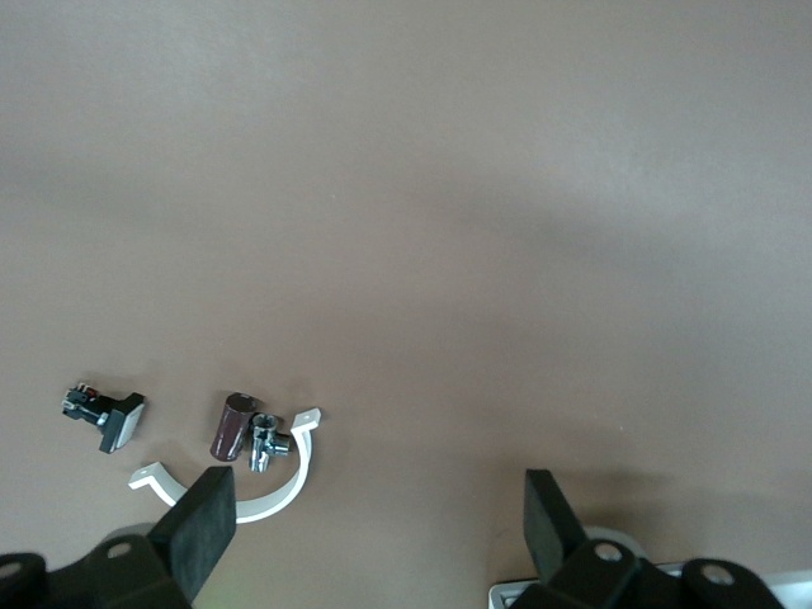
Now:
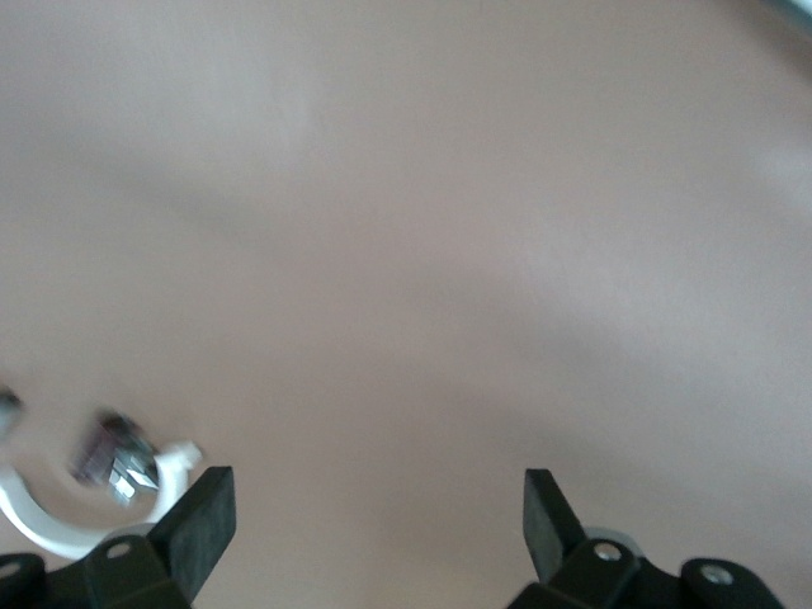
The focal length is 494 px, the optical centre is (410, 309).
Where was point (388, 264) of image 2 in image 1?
[474, 201]
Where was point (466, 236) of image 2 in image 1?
[546, 158]
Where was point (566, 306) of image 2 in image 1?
[651, 210]
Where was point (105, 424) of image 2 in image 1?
[232, 405]
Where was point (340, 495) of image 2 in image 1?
[455, 427]
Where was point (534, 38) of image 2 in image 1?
out of view
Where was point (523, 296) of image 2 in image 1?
[608, 208]
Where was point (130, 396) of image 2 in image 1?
[245, 375]
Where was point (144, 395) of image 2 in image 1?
[258, 371]
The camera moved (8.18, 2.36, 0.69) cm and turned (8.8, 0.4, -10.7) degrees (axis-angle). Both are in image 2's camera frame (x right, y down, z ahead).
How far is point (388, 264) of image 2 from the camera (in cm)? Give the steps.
Match in image 1: (474, 201)
Lens distortion: small
With the camera's turn undone = (474, 201) rotated by (-8.8, -0.4, 10.7) degrees = (481, 291)
Parallax in x = 481 - 388 = 93 px
Pixels from centre = 481 - 410 = 71 px
Depth = (focal length * move right - pixels from centre * move ahead) / parallax = (494 * 8.18 - 71 * 0.69) / 93 = (4040.92 - 48.99) / 93 = 3991.93 / 93 = 42.9 cm
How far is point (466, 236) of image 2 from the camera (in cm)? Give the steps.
Match in image 1: (546, 158)
Lens distortion: small
With the camera's turn undone = (546, 158) rotated by (-8.8, -0.4, 10.7) degrees = (556, 264)
Parallax in x = 556 - 466 = 90 px
Pixels from centre = 556 - 410 = 146 px
Depth = (focal length * move right - pixels from centre * move ahead) / parallax = (494 * 8.18 - 146 * 0.69) / 90 = (4040.92 - 100.74) / 90 = 3940.18 / 90 = 43.8 cm
